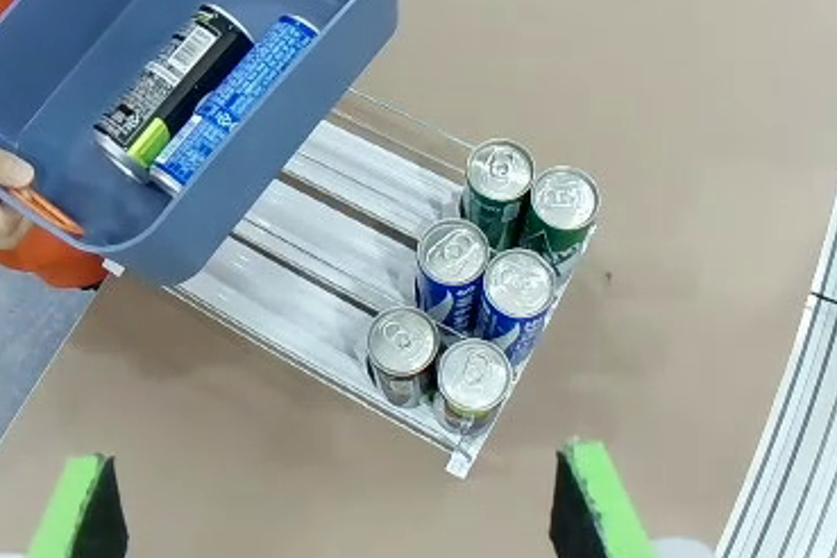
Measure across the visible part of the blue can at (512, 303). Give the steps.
Physical size ≈ 4.7 cm
Endpoints: (484, 293), (546, 317)
Size in the image = √((546 − 484)² + (317 − 293)²) = 66 px
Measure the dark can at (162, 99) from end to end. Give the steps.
Physical size ≈ 11.5 cm
Endpoints: (114, 158), (230, 16)
Size in the image = √((230 − 114)² + (158 − 16)²) = 183 px
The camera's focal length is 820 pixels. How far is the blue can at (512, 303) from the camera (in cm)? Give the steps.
Distance = focal length × physical size ÷ size in the image = 820 × 4.7 ÷ 66 = 58.4 cm
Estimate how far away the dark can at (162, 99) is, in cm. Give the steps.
Distance = focal length × physical size ÷ size in the image = 820 × 11.5 ÷ 183 = 51.5 cm
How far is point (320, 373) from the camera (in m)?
0.684
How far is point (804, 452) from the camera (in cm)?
73.7
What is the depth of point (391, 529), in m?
0.630
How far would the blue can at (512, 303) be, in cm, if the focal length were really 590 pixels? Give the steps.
Distance = focal length × physical size ÷ size in the image = 590 × 4.7 ÷ 66 = 42.0 cm
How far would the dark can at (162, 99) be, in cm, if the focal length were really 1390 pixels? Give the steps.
Distance = focal length × physical size ÷ size in the image = 1390 × 11.5 ÷ 183 = 87.3 cm
